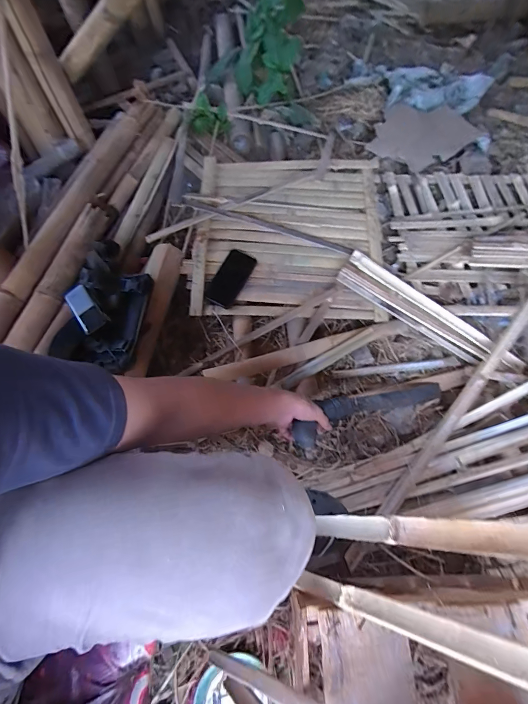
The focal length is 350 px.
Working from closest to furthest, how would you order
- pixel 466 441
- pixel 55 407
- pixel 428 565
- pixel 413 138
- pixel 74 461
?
pixel 55 407
pixel 74 461
pixel 428 565
pixel 466 441
pixel 413 138

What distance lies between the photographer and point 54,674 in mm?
416

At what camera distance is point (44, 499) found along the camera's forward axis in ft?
0.960

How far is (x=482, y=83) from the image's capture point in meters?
1.309

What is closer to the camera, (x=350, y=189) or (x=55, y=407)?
(x=55, y=407)

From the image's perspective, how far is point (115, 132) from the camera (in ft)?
3.534

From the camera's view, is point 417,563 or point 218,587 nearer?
point 218,587

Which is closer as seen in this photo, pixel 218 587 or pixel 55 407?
pixel 218 587

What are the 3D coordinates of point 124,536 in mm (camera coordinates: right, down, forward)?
(-96, 128, 242)

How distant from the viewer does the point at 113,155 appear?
41.61 inches

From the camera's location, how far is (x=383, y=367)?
0.862 metres

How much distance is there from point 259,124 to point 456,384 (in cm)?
107.4

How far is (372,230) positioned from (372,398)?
46.4 centimetres

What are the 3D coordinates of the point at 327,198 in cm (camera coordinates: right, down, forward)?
(17.8, -42.9, 97.6)

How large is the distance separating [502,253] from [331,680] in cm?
97.9

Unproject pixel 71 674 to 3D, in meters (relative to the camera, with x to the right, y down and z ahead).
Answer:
(-0.228, 0.382, 0.414)

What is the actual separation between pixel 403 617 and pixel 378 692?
109mm

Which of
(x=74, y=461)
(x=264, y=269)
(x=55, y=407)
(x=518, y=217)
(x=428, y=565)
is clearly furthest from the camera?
(x=518, y=217)

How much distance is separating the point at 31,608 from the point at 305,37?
217.2 centimetres

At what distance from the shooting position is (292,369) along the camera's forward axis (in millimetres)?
825

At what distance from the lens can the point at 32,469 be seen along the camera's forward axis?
24.7 cm

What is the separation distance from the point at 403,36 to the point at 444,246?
4.189 ft

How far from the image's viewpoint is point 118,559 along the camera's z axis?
240 mm
